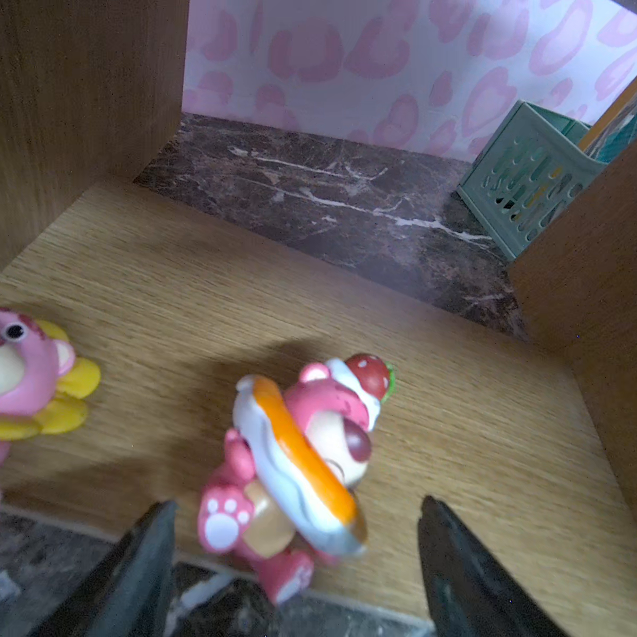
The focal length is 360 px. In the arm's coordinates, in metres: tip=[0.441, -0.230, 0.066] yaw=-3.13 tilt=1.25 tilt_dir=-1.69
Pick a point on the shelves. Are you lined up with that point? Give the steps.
Shelves: pixel (185, 287)
Going straight down, the gripper lands at: (299, 519)
Offset right in the picture ≈ -0.046 m
Offset up in the picture ≈ 0.096 m
Picture right, in the arm's axes = (cos(yaw), sin(yaw)) = (cos(-3.13), sin(-3.13)) = (-1.000, -0.012)
Picture up, in the arm's axes = (-sin(yaw), cos(yaw)) = (0.012, -1.000)
Move = offset right · picture right + offset up · picture up = -0.046 · (-1.000, -0.012) + 0.096 · (0.012, -1.000) = (0.047, -0.095) m
New position = tip + move = (0.441, -0.230) + (0.047, -0.095) = (0.488, -0.325) m
Length of the move = √(0.047² + (-0.095)²) = 0.106 m
Lined up (within 0.02 m)? 0.106 ≥ 0.02, so no
